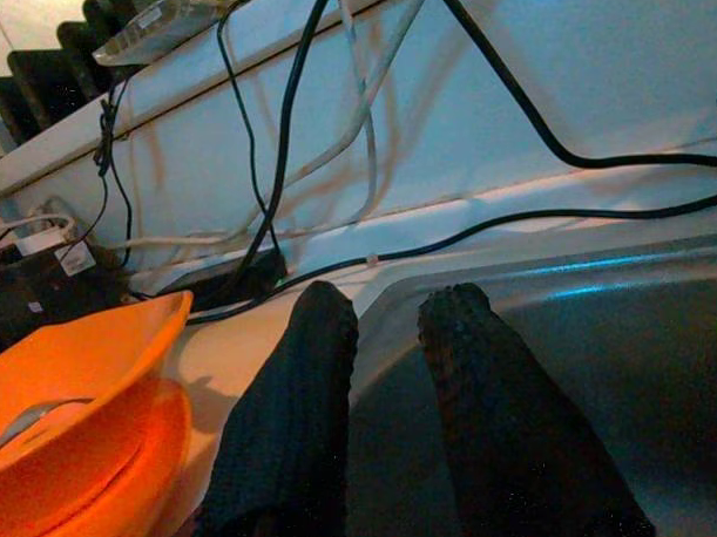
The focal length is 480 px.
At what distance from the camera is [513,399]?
2.57 inches

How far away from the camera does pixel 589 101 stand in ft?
1.042

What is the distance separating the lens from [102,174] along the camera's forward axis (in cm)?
43.7

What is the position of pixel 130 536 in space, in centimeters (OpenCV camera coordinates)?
(-9.2, 10.9, 18.7)

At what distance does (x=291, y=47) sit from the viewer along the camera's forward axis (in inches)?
15.13

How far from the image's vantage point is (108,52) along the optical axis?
1.306ft

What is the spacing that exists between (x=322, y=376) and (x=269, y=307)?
35.4cm

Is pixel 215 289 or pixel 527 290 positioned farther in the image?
pixel 215 289

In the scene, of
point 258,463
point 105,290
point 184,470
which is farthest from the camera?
point 105,290

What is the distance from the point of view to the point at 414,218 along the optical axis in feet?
1.327

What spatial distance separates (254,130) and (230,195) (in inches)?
3.12

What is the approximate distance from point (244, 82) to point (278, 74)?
1.51 inches

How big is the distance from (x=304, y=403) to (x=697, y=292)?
0.846 feet

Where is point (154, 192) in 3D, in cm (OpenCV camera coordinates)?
(-23.7, -8.8, 53.7)

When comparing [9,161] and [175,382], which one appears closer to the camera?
[175,382]

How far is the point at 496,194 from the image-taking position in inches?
14.54

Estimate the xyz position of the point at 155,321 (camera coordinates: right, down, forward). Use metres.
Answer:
(-0.122, 0.032, 0.279)

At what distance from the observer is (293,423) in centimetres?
6.2

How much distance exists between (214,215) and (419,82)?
267 millimetres

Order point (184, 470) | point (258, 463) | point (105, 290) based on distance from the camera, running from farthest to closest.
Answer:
point (105, 290) → point (184, 470) → point (258, 463)

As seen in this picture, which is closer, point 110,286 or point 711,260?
point 711,260

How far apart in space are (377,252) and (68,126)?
38.4 centimetres

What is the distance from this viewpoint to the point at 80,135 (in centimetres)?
51.6
